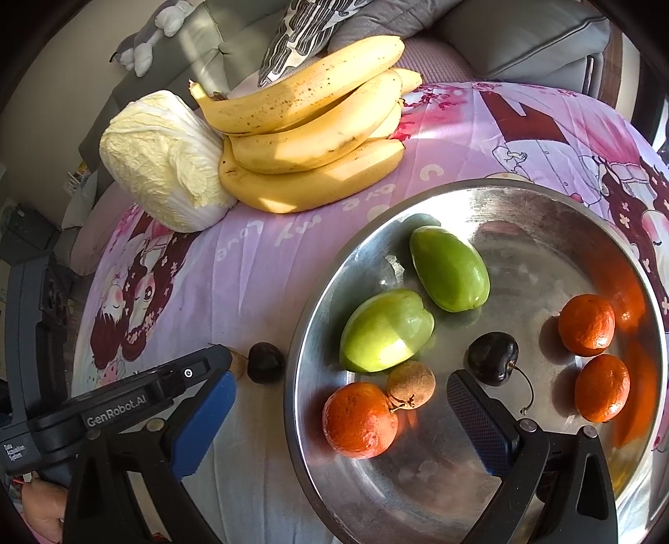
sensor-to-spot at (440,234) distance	13 cm
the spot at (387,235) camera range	15 cm
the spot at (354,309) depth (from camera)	15 cm
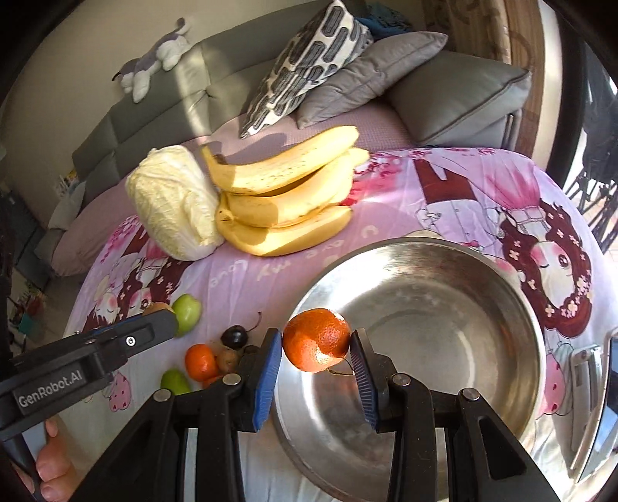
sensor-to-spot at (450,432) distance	6 cm
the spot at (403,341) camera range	20 cm
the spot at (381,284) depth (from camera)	23 cm
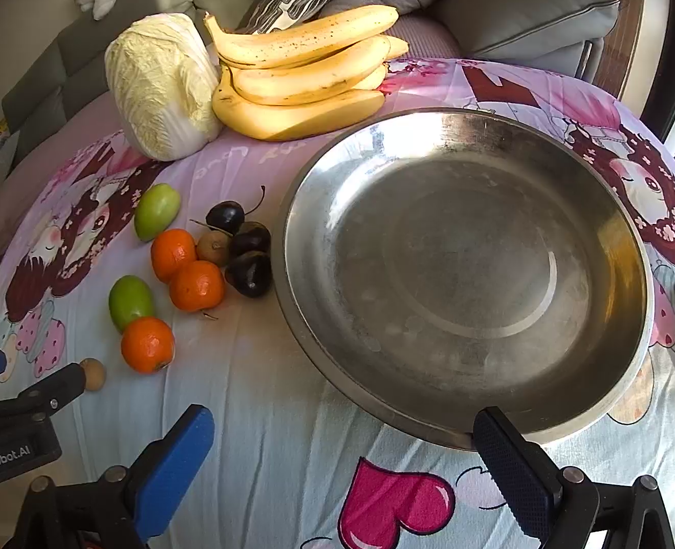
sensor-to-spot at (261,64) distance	24 cm
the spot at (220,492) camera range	13 cm
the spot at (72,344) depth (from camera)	20 cm
